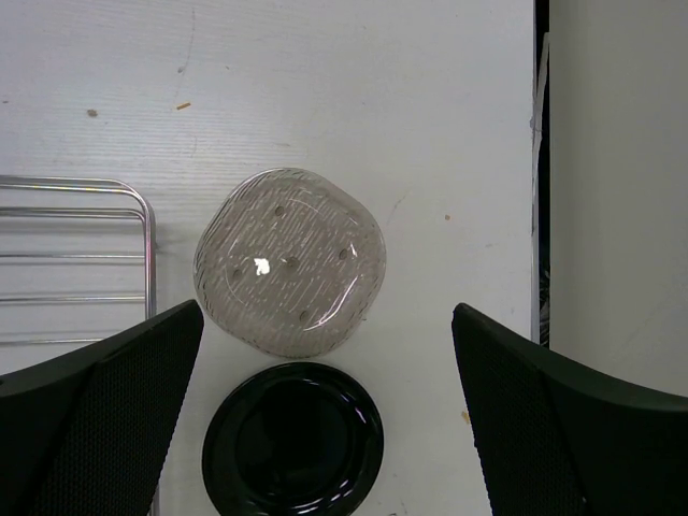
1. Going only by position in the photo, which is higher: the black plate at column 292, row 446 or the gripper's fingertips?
The gripper's fingertips.
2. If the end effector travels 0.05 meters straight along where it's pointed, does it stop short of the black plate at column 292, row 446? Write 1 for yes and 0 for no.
0
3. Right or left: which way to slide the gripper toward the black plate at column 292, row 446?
Left.
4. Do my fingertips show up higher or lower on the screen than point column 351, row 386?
Higher.
